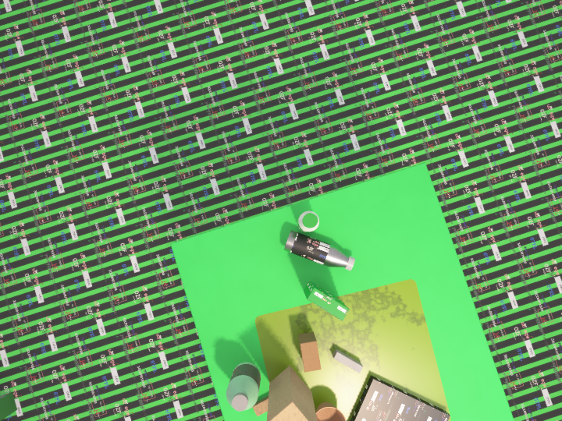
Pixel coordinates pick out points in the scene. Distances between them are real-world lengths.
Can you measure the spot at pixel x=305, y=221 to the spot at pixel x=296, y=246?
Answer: Roughly 101 mm.
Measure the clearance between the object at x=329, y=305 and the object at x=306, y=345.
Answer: Roughly 66 mm.
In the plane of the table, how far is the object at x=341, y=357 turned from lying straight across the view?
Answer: Roughly 29°.
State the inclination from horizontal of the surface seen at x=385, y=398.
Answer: Roughly 0°.
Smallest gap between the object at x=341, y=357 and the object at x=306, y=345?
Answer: Roughly 32 mm.
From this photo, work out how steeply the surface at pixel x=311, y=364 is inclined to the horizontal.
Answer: Roughly 0°.
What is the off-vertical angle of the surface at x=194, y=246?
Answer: Roughly 90°.
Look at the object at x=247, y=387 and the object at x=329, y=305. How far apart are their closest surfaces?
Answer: Roughly 195 mm.
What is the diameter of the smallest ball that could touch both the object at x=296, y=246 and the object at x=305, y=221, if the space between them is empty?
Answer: Roughly 6 mm.
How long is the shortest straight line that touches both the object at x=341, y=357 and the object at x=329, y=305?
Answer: Roughly 86 mm.
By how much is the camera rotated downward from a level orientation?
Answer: Roughly 86°.
